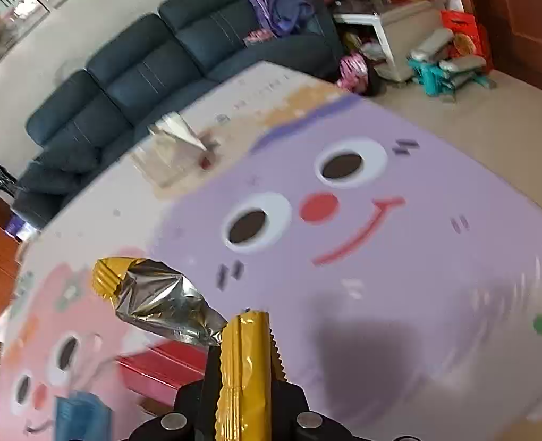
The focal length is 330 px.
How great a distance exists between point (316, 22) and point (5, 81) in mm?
2180

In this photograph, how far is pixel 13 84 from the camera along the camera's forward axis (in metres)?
1.714

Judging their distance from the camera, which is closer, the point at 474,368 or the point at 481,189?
the point at 474,368

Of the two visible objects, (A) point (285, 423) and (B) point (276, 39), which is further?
(B) point (276, 39)

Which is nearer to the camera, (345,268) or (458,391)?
(458,391)

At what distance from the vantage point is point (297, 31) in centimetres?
176.0

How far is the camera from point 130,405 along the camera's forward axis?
19.9cm

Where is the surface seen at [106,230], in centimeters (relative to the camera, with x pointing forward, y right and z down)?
(40.2, -22.1, 0.8)

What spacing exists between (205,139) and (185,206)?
139 millimetres

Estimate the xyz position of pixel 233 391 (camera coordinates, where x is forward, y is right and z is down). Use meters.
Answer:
(0.074, -0.009, 0.043)

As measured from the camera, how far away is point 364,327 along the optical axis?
0.174m

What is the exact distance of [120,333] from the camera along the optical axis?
0.838 ft

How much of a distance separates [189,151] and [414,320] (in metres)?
0.326

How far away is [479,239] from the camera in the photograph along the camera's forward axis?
176 mm

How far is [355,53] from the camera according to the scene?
5.322 ft

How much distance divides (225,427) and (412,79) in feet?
6.816

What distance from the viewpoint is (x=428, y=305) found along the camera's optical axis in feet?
0.544
